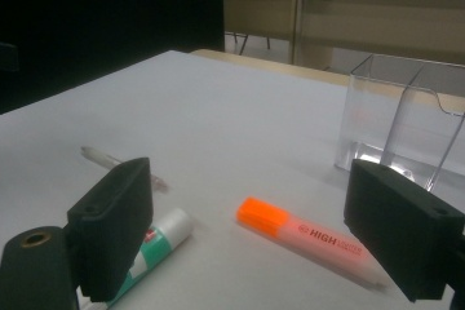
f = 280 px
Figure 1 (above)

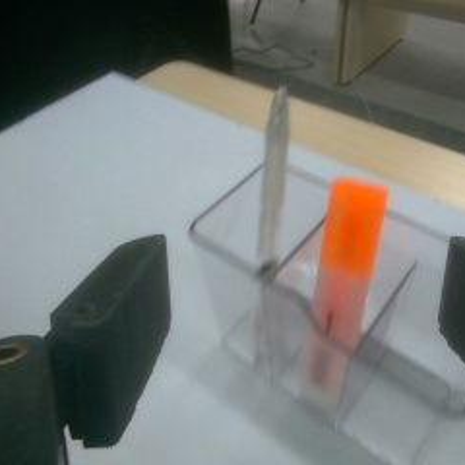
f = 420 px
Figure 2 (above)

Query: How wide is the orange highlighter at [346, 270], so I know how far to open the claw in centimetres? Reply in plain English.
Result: A grasp on the orange highlighter at [346, 270] requires a jaw opening of about 2.3 centimetres.
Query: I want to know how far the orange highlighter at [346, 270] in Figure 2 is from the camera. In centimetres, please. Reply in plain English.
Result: Looking through the camera, the orange highlighter at [346, 270] in Figure 2 is about 18.9 centimetres away.
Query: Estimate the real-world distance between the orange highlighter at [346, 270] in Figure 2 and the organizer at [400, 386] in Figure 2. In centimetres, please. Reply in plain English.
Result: The orange highlighter at [346, 270] in Figure 2 and the organizer at [400, 386] in Figure 2 are 5.6 centimetres apart.
